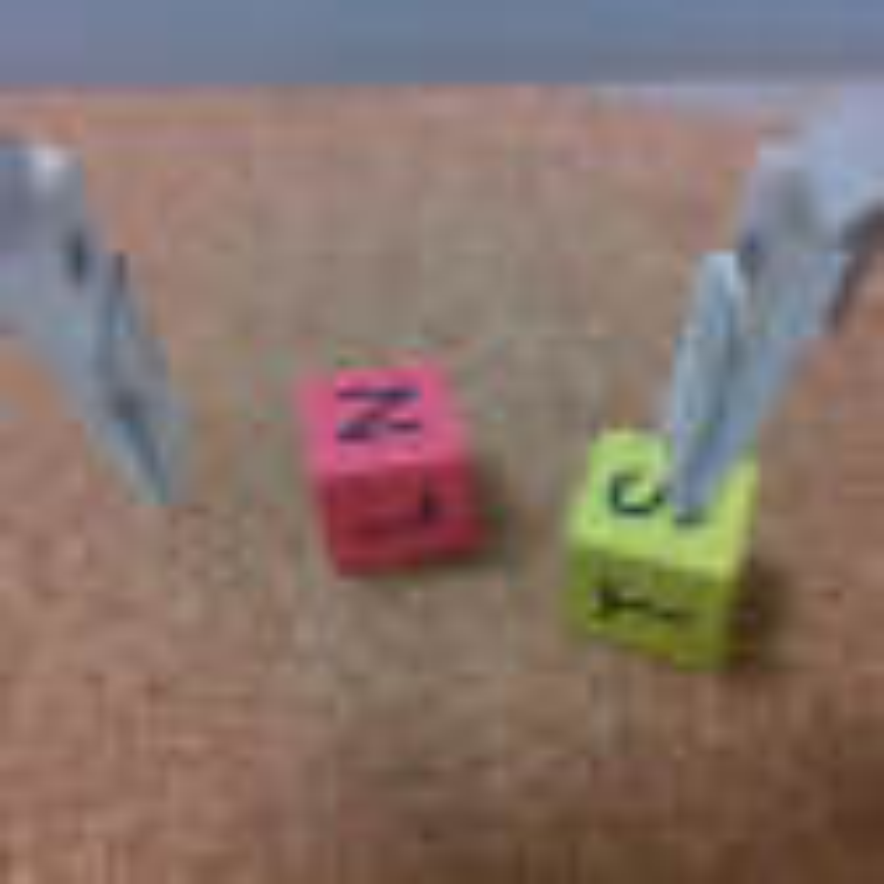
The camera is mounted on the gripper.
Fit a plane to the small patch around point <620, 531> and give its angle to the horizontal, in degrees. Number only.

2

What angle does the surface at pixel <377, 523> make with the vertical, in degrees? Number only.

1

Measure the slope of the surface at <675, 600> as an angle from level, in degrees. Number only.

88

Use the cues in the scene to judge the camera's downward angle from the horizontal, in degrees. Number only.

47

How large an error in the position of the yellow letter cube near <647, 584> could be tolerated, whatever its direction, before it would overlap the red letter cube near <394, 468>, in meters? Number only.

0.024

